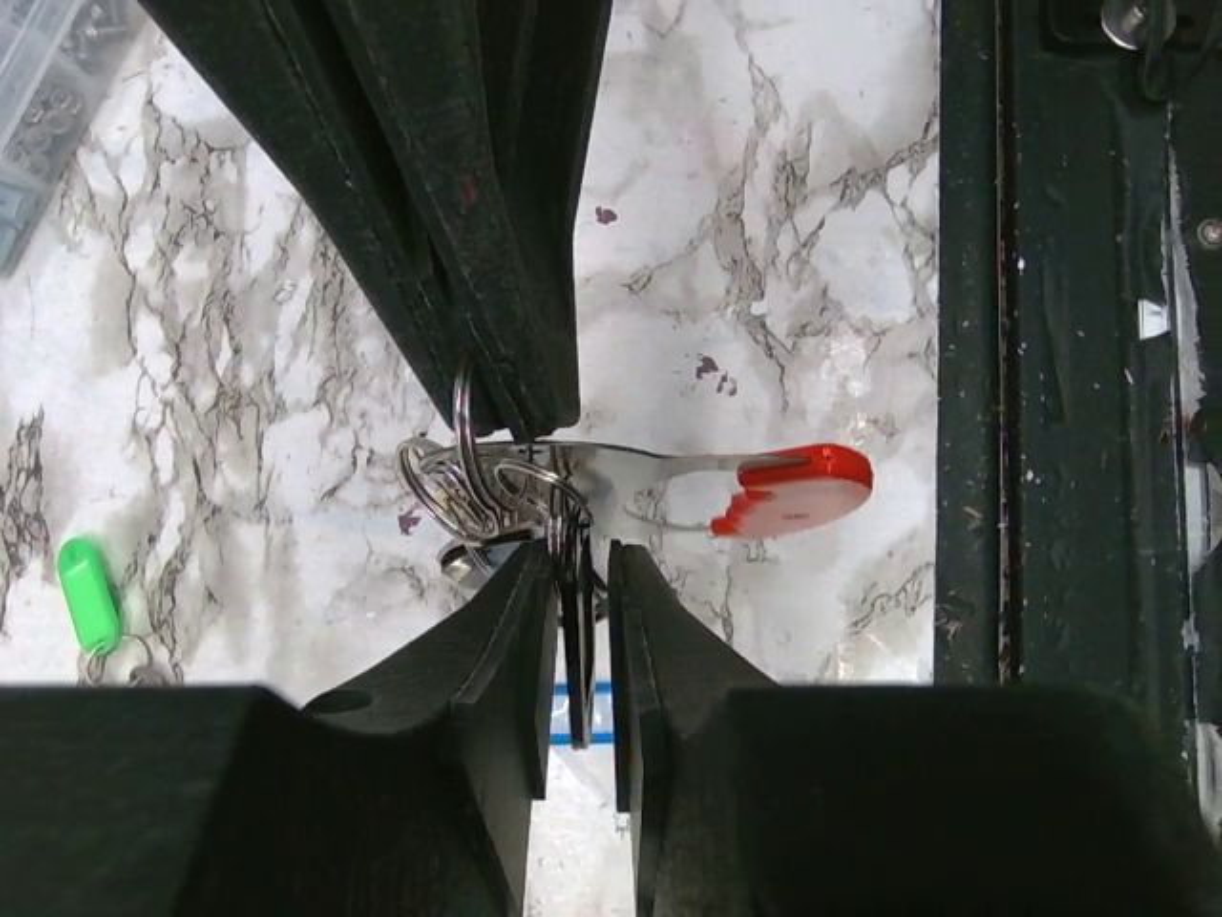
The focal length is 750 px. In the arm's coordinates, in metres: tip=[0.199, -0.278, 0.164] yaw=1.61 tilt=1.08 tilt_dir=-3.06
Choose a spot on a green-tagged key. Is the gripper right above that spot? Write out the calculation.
Green-tagged key: pixel (86, 595)
Spot straight below the gripper: (630, 593)
Error right in the image ≈ -0.218 m
Error up in the image ≈ -0.001 m
Image right, in the arm's axes = (cos(yaw), sin(yaw)) = (cos(1.61), sin(1.61)) = (-0.039, 0.999)
Image up, in the arm's axes = (-sin(yaw), cos(yaw)) = (-0.999, -0.039)
Move = error right × image right + error up × image up = -0.218 × (-0.039, 0.999) + (-0.001) × (-0.999, -0.039) = (0.010, -0.218) m
Goal = tip + move = (0.199, -0.278) + (0.010, -0.218) = (0.209, -0.496) m
Length of the move = √(0.010² + (-0.218)²) = 0.218 m
Lined up (within 0.02 m)? 0.218 ≥ 0.02, so no
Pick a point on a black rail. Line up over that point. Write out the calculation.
Black rail: pixel (1051, 383)
Spot straight below the gripper: (630, 593)
Error right in the image ≈ 0.169 m
Error up in the image ≈ 0.082 m
Image right, in the arm's axes = (cos(yaw), sin(yaw)) = (cos(1.61), sin(1.61)) = (-0.039, 0.999)
Image up, in the arm's axes = (-sin(yaw), cos(yaw)) = (-0.999, -0.039)
Move = error right × image right + error up × image up = 0.169 × (-0.039, 0.999) + 0.082 × (-0.999, -0.039) = (-0.089, 0.166) m
Goal = tip + move = (0.199, -0.278) + (-0.089, 0.166) = (0.110, -0.112) m
Length of the move = √((-0.089)² + 0.166²) = 0.188 m
Lined up before the move (within 0.02 m)? 0.188 ≥ 0.02, so no
